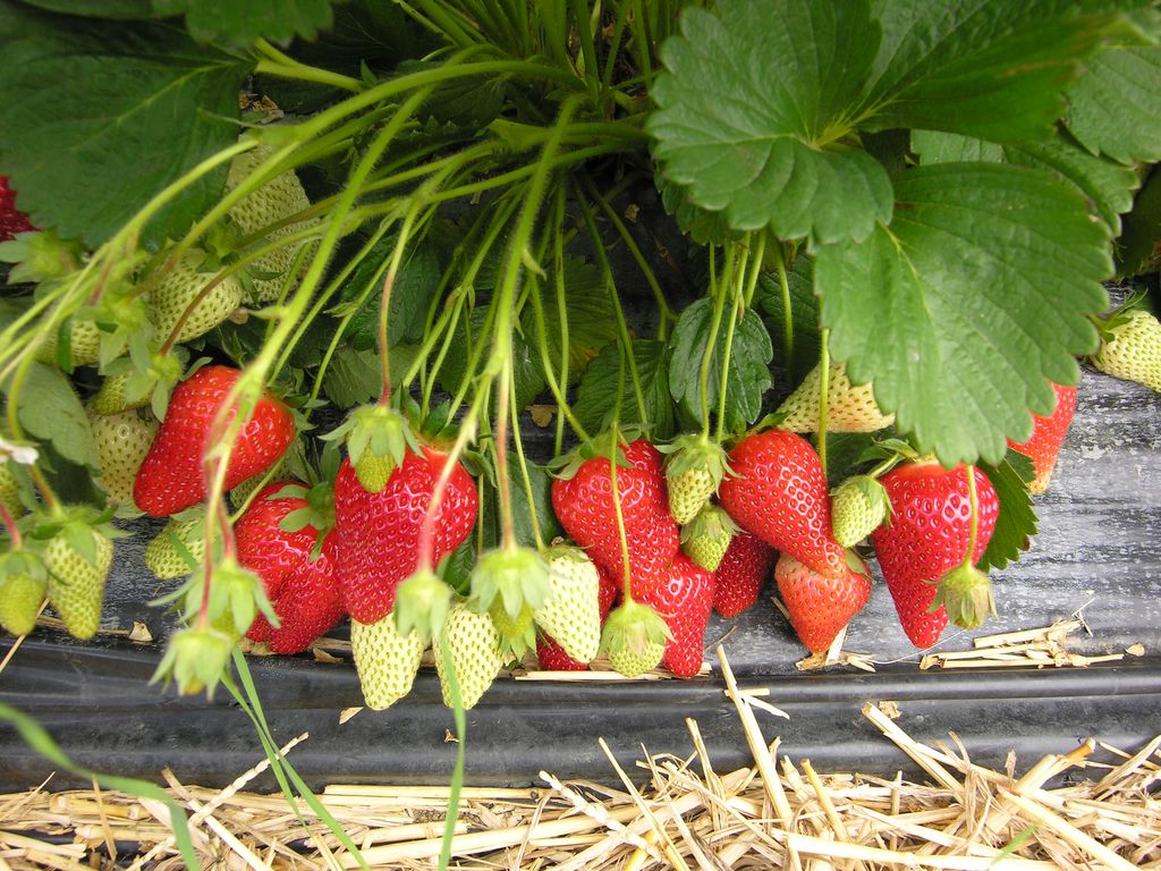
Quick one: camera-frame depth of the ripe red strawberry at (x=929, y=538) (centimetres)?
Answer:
32.1
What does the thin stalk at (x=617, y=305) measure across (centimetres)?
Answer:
0.2
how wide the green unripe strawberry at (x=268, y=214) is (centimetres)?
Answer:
2.3
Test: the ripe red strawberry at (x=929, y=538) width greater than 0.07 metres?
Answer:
no
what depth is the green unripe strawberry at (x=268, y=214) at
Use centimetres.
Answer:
30.9
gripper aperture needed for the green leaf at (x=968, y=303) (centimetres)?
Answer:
7.0
